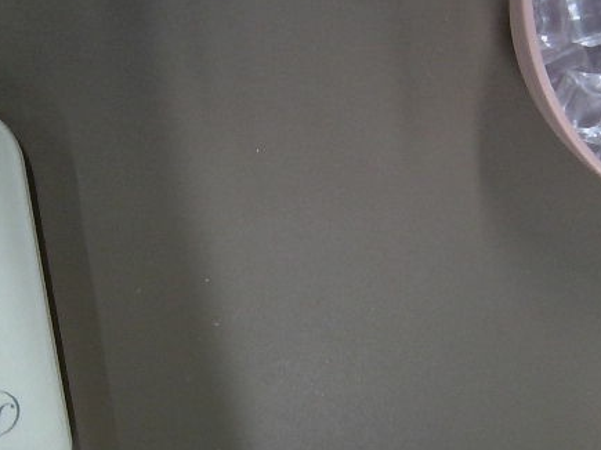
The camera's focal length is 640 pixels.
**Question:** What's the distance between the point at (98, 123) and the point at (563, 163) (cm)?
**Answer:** 24.8

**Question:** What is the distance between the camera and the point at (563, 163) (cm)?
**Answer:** 34.2

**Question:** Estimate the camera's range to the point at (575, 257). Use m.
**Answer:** 0.350

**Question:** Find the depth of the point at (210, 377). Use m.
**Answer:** 0.359

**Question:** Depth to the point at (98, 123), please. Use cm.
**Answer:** 33.8

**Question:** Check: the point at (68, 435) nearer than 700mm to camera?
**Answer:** Yes

